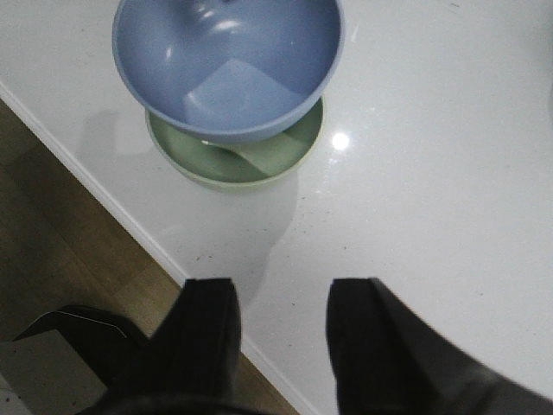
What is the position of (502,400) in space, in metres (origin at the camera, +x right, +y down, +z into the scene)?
(0.036, 0.032, 0.068)

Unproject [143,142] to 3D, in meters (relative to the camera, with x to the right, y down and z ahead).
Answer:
(-0.113, -0.048, 0.369)

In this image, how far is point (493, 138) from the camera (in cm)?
39.2

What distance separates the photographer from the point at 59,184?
1.120 metres

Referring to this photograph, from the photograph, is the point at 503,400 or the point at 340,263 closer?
the point at 503,400

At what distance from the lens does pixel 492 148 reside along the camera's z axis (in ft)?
1.274

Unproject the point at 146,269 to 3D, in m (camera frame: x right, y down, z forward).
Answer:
(-0.311, 0.176, 1.045)

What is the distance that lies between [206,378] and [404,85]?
15.23 inches

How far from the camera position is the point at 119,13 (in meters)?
0.264

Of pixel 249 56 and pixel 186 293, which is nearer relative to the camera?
pixel 186 293

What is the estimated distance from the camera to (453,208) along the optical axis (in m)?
0.362

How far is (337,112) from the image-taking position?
39.4cm

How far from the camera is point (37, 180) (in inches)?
44.19

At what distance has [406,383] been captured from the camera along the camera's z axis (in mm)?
80

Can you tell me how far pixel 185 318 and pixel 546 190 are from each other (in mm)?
380

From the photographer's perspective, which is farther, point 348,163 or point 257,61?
point 348,163

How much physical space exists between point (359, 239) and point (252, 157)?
11.2 centimetres

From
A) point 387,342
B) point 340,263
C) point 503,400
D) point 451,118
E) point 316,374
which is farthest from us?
point 451,118

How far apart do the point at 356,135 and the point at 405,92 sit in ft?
0.232

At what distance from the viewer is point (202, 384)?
7.8cm

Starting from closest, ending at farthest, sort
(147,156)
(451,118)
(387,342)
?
(387,342) < (147,156) < (451,118)

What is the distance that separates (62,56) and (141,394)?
1.318ft

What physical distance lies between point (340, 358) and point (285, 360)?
0.223m
